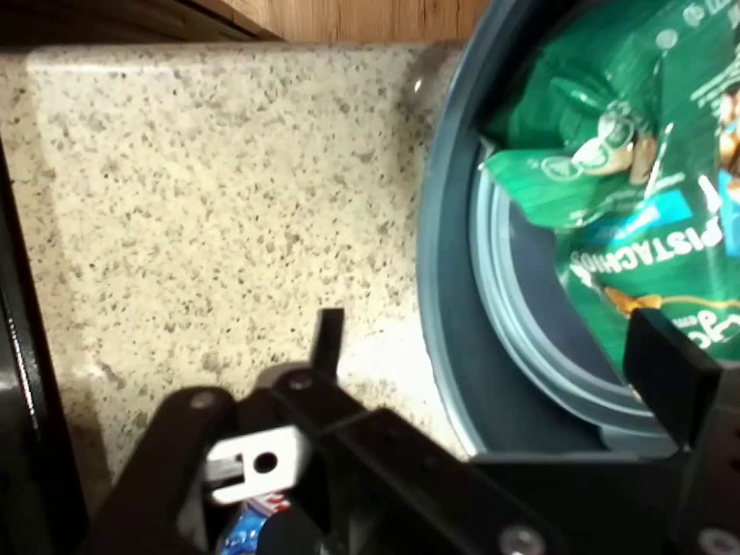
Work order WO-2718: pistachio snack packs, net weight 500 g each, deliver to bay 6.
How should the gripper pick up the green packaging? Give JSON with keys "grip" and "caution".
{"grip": "pinch a loose fold or edge of the plastic", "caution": "use light force so it doesn't tear and spill anything inside"}

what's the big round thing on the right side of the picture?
It's a blue-grey round container, like a bowl or tub, with green packaging in it.

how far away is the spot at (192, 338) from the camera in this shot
Approximately 0.318 metres

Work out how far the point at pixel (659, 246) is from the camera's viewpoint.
Approximately 0.180 metres

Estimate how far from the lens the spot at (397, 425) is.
Approximately 0.095 metres

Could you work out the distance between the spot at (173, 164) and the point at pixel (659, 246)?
Approximately 0.226 metres

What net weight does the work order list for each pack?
The work order lists 500 g per pack.

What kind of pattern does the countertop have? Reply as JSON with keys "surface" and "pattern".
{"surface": "countertop", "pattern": "speckled, brown and grey flecks on cream"}

